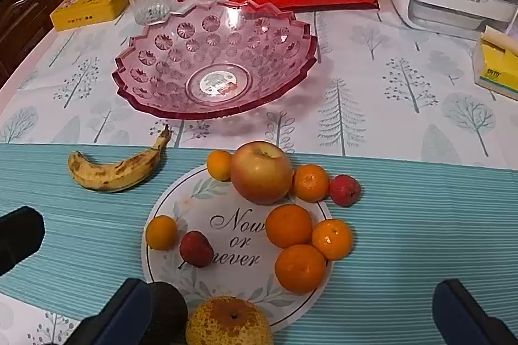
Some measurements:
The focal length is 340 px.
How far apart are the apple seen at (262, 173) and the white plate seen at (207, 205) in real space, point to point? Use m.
0.083 m

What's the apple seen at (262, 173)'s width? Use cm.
6.2 cm

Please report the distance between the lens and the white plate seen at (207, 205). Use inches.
14.1 in

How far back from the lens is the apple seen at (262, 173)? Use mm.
318 mm

